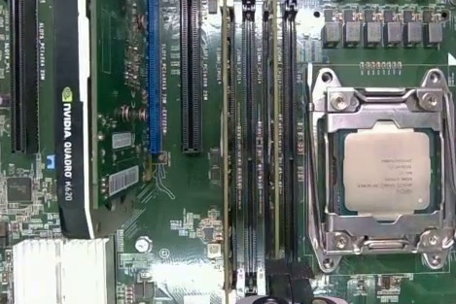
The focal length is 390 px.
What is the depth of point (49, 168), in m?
0.191
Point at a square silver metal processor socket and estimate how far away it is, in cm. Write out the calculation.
Position in the image: (388, 188)
Endpoints: (386, 123), (386, 219)
Span in pixels = 219 - 123 = 96 px
Physical span ≈ 4.8 cm
Distance from the camera = focal length * physical span / span in pixels = 390 * 4.8 / 96 = 19.5 cm
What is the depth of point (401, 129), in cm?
19.1
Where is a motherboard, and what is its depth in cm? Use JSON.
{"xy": [213, 85], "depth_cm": 19.3}
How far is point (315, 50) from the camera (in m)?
0.195
